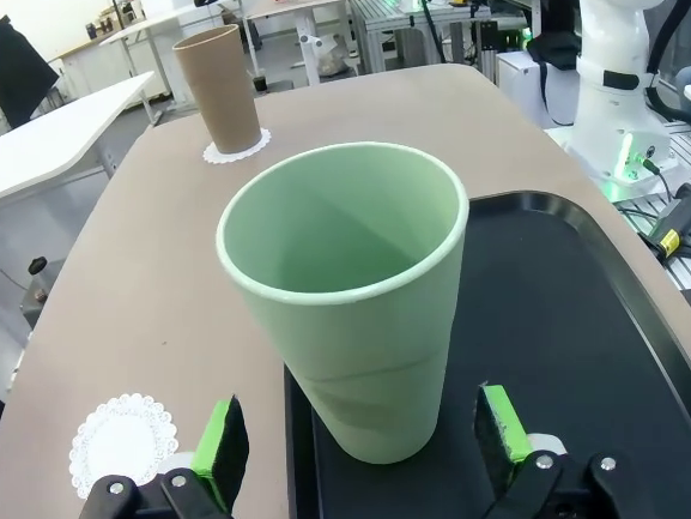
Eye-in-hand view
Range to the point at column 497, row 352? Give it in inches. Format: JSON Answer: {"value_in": 10.7}
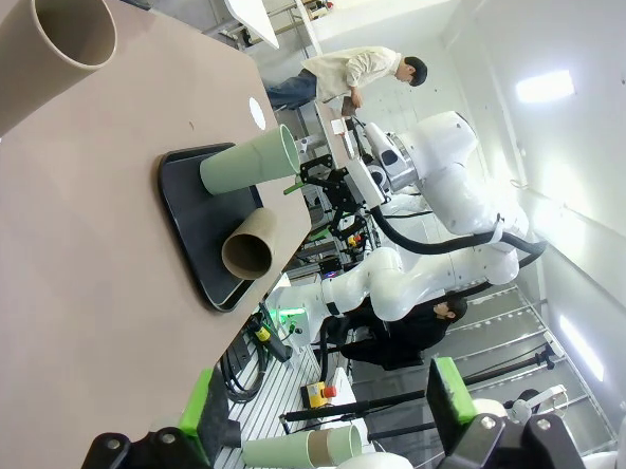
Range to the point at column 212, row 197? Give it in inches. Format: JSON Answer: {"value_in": 25.7}
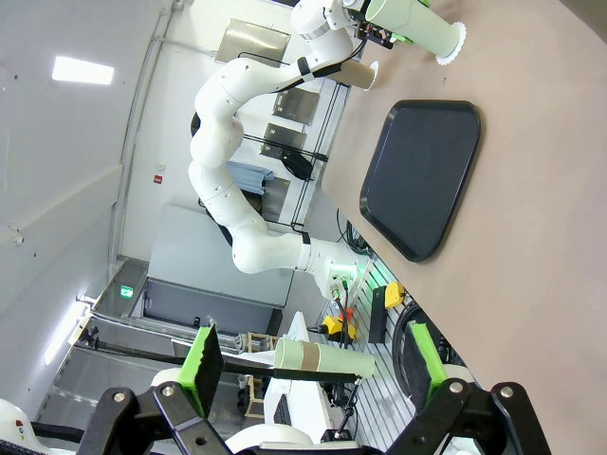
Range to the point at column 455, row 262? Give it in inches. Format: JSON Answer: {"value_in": 17.2}
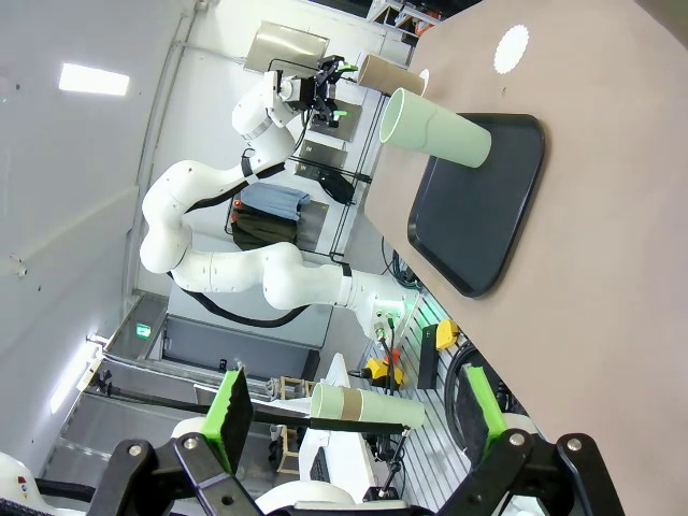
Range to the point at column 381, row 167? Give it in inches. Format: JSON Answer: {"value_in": 43.4}
